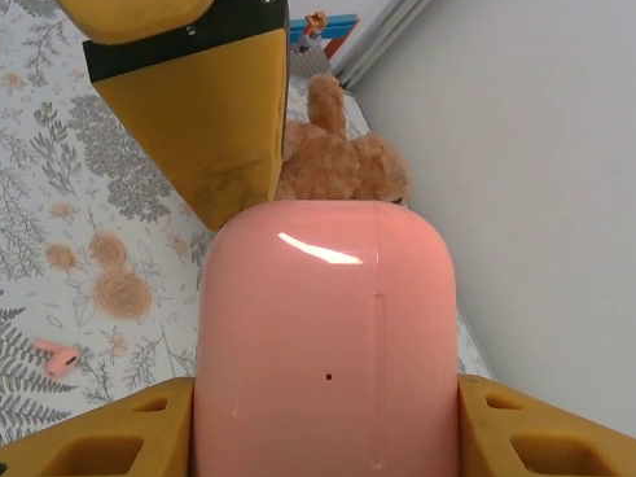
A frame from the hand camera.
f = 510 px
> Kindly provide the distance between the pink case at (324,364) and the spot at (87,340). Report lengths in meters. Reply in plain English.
The pink case at (324,364) and the spot at (87,340) are 0.351 m apart.
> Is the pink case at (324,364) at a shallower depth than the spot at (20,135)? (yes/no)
yes
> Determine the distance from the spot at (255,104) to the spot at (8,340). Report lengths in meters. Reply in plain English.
The direct distance between the spot at (255,104) and the spot at (8,340) works out to 0.303 m.
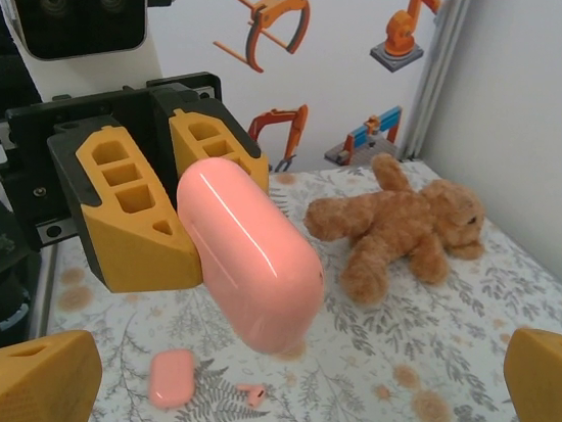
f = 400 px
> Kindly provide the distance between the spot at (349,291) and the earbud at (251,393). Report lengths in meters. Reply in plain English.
The spot at (349,291) and the earbud at (251,393) are 0.171 m apart.
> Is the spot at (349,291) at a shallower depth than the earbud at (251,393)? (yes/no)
no
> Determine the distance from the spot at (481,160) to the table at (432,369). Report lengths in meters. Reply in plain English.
The direct distance between the spot at (481,160) and the table at (432,369) works out to 0.500 m.
